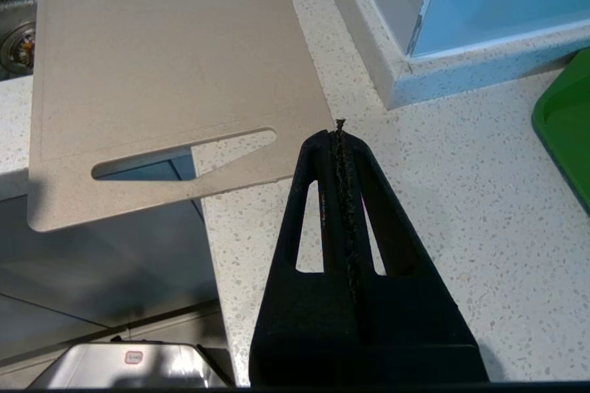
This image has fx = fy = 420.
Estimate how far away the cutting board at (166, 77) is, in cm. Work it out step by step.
Physical size ≈ 26.3 cm
Edges: (34, 77), (317, 77)
Size in pixels = 317 − 34 = 283 px
Distance = focal length × physical size ÷ size in pixels = 420 × 26.3 ÷ 283 = 39.0 cm
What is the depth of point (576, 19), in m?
0.358
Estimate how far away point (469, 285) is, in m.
0.296
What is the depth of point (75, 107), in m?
0.373
